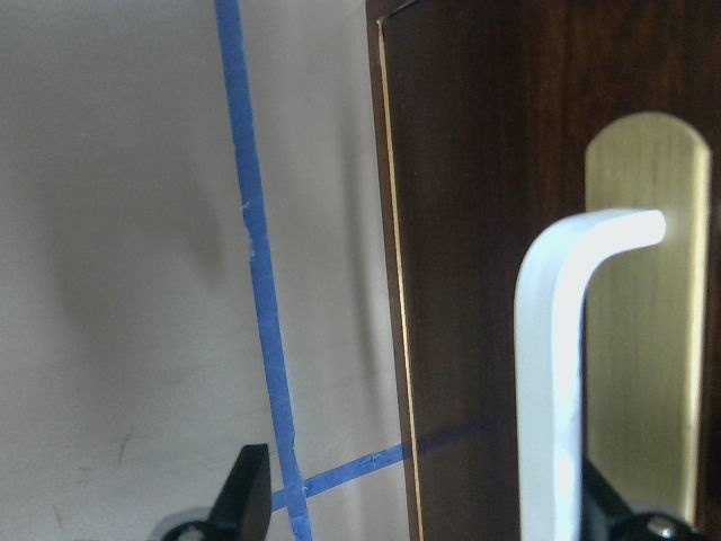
Measured left/right from the fingertips, the white handle located at (551,373) sits 30 millimetres to the right.
To be aimed dead at the white handle located at (551,373), I should move in my camera view up.
